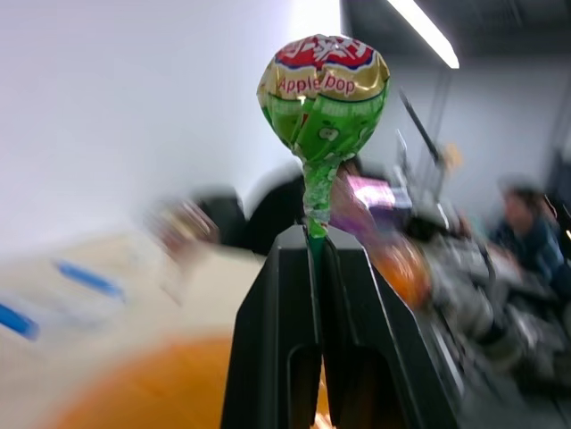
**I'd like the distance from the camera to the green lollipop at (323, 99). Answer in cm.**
8 cm

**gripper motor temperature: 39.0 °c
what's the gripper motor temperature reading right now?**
the gripper motor temperature is 39.0 °c.

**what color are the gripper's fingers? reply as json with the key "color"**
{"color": "black"}

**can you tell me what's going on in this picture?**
a black gripper is holding a wrapped lollipop upright by its stick, with a blurry indoor workspace and a person in the background.

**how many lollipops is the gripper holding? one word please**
one

